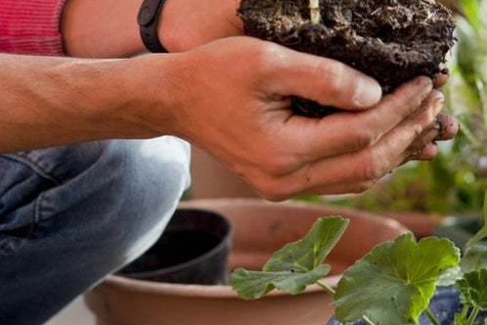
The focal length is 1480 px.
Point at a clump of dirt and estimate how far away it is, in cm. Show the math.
Location: (353, 26)
Endpoints: (240, 7), (453, 42)
Size in the image = sqrt((453 - 240)^2 + (42 - 7)^2) = 216 px
Physical size: about 13.5 cm
Depth = focal length * physical size / size in the image = 1480 * 13.5 / 216 = 92.5 cm
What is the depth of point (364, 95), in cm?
86.5
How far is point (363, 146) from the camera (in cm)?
88.1
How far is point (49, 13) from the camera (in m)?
1.154
